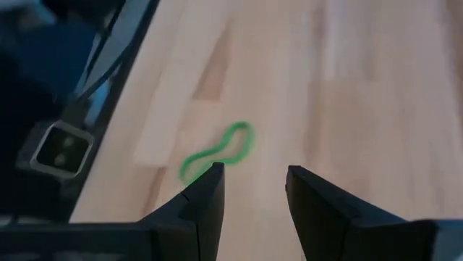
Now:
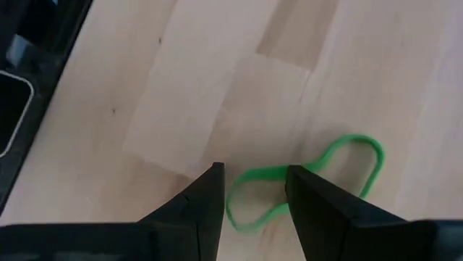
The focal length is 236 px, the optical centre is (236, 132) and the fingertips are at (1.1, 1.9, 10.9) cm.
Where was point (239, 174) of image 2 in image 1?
[186, 157]
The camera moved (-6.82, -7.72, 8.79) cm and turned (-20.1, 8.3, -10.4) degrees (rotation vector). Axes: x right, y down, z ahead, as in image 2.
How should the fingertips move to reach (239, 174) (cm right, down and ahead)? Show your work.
Match in image 1: (186, 157)
Lens distortion: small
Corrected for the turn = (186, 157) rotated by (20.1, -8.3, 10.4) degrees = (150, 59)
Parallax in y = 59 - 174 = -115 px
Pixels from centre = 59 - 132 = -73 px
Depth = (focal length * move down - pixels from centre * move ahead) / parallax = (236 * (-7.72) - (-73) * 8.79) / (-115) = (-1821.92 - (-641.67)) / (-115) = -1180.25 / (-115) = 10.3 cm
Right of the camera = (x - centre x) * depth / focal length = (239 - 236) * 10.3 / 236 = 0.1 cm
Down from the camera = (y - centre y) * depth / focal length = (174 - 132) * 10.3 / 236 = 1.8 cm
From the fingertips = (right, down, depth) - fingertips = (0.1, 1.8, 10.3) - (1.1, 1.9, 10.9) = (-1.0, -0.1, -0.6) cm
If I closed now, would that point be between the fingertips? yes
